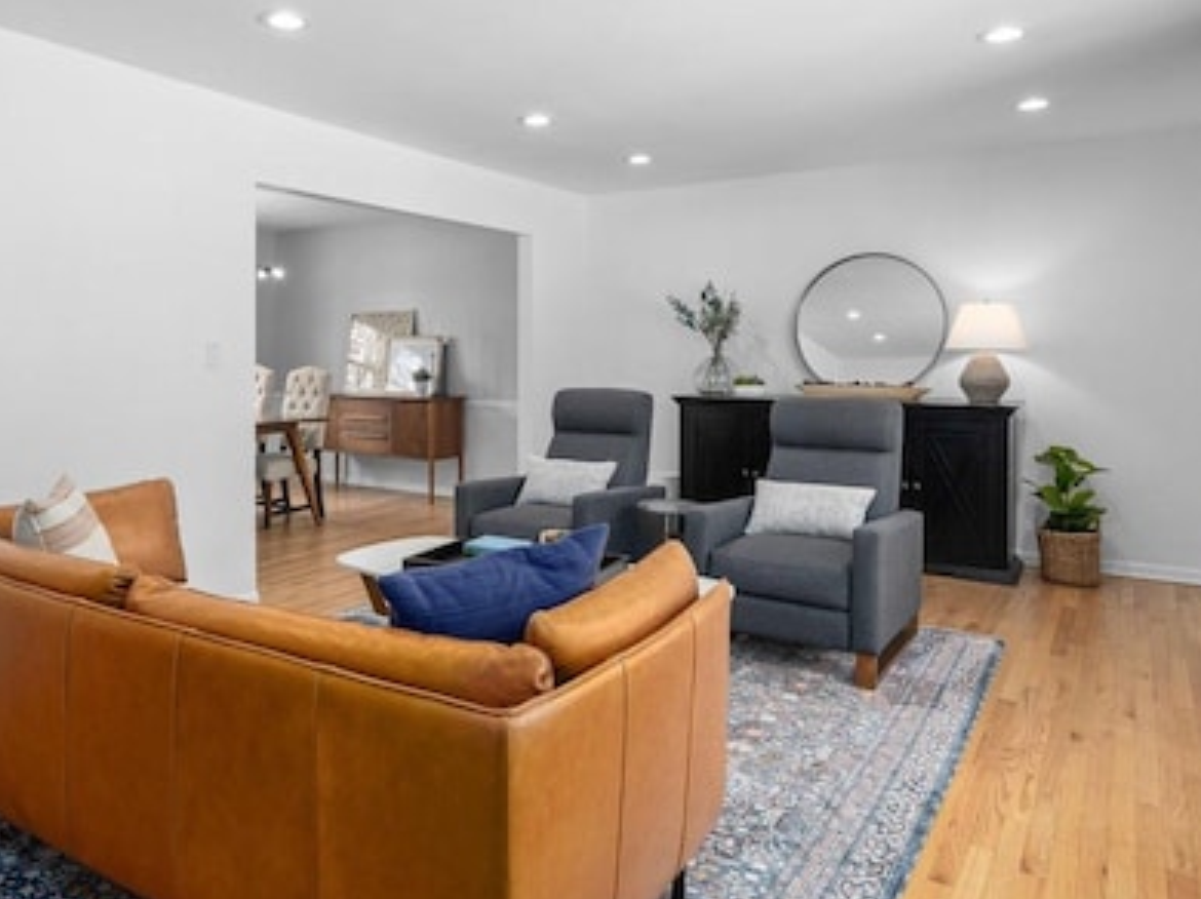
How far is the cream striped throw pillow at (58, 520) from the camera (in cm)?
242.8
